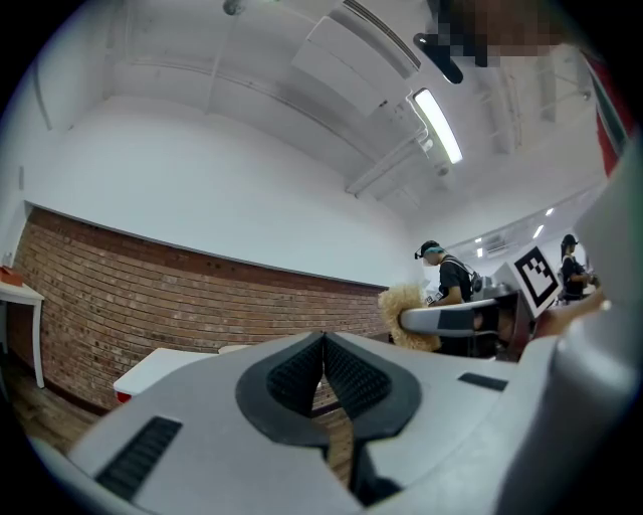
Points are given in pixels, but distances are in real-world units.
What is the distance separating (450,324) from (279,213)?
1.511 metres

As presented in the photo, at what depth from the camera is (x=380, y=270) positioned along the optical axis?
7.098 feet

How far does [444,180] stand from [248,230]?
11.778ft

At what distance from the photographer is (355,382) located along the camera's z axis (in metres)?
0.071

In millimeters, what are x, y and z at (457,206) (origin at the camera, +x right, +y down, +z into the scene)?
(2929, -1096, 2532)

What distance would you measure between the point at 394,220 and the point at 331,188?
5.851ft

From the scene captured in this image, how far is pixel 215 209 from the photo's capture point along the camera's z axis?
1069mm

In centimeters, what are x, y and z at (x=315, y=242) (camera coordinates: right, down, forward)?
(-5.9, -15.5, 159.9)

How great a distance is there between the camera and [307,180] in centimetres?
182.1

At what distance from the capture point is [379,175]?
2121mm

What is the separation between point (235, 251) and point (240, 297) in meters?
0.373

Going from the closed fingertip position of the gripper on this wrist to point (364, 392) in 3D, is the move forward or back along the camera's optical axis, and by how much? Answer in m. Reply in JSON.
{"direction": "back", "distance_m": 0.047}

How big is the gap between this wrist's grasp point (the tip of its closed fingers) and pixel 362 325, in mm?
1985

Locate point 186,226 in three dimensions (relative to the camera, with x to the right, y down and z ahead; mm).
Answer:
(-1010, -230, 903)

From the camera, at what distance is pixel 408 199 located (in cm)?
289.9

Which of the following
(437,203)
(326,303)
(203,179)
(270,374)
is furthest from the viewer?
(437,203)

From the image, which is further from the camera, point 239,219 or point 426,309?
point 239,219

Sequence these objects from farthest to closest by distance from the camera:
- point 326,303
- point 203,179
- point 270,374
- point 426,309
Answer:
point 326,303, point 203,179, point 426,309, point 270,374

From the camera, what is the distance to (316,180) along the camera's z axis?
192.7cm

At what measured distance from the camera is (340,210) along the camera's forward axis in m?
2.014

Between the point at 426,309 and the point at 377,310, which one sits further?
the point at 377,310

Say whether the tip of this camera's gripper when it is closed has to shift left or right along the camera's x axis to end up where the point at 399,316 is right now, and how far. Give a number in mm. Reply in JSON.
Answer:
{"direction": "right", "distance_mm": 77}

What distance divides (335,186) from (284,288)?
5.345 ft

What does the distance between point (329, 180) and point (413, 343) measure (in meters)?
2.307

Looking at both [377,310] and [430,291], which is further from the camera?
[430,291]

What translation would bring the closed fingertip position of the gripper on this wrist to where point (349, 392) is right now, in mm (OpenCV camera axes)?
(9, 29, -37)

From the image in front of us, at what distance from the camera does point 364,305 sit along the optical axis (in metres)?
1.963
